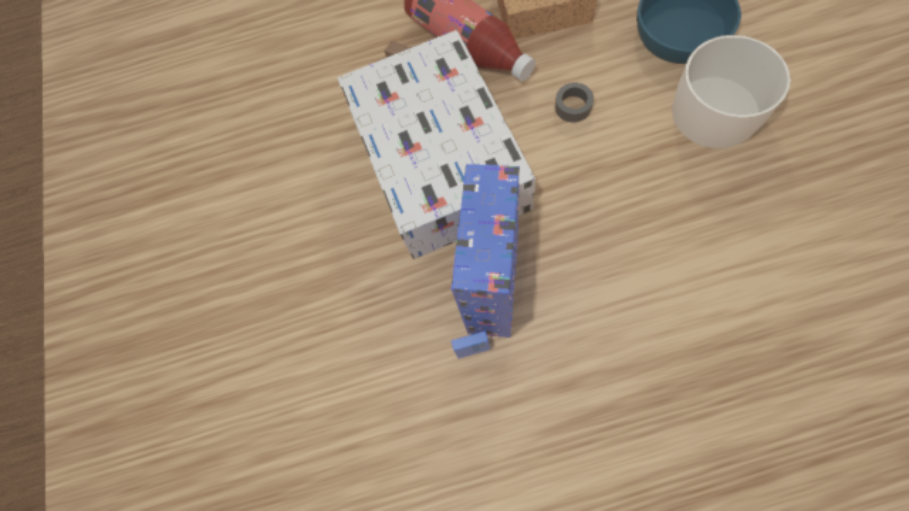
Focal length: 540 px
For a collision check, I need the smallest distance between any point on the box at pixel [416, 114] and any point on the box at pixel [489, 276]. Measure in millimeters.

6

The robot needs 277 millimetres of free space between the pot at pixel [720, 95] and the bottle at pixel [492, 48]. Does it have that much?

Nope

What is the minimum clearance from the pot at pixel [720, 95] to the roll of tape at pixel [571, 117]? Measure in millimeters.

97

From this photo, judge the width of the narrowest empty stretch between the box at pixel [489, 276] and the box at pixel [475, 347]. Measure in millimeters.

5

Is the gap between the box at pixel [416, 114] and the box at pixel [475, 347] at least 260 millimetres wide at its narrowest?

Nope

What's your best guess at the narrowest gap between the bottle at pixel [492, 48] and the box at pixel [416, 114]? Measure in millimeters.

8

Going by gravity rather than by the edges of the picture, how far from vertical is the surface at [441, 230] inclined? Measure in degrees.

0

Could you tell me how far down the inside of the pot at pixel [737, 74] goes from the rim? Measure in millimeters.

67

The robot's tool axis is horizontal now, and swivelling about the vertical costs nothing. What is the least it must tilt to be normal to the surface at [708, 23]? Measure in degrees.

90

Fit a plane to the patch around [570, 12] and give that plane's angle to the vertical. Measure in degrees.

0

